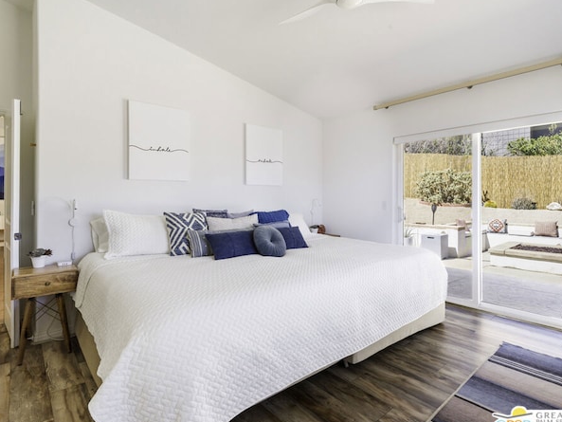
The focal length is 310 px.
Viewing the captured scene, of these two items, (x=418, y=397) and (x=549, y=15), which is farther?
(x=549, y=15)

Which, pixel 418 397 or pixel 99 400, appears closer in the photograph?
pixel 99 400

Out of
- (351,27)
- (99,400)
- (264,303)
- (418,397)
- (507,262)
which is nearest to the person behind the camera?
(99,400)

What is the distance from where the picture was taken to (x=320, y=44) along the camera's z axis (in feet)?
10.0

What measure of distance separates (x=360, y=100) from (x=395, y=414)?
3.54 metres

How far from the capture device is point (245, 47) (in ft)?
10.7

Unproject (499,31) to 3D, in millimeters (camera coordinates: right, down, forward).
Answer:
(1800, -1470, 2545)

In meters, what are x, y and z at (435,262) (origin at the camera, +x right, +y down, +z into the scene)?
(1.36, 0.45, 2.70)

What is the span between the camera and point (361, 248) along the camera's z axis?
2794 millimetres

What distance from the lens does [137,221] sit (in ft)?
9.00

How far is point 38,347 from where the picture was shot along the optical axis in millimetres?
2597

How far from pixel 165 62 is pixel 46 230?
1.98 meters

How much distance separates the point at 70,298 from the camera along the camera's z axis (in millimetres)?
2800

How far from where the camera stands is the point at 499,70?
2.96 metres

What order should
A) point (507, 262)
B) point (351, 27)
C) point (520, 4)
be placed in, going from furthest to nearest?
point (507, 262), point (351, 27), point (520, 4)

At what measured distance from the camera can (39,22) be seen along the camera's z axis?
2.64m

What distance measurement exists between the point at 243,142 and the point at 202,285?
2.58m

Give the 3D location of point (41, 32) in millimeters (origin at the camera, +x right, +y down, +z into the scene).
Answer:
(-1986, -1477, 2652)

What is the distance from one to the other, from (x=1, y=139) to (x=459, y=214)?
8.47 metres

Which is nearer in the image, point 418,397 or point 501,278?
point 418,397

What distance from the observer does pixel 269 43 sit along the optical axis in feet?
10.3

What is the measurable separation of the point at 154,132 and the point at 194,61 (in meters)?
0.97

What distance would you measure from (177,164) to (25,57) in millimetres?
1745
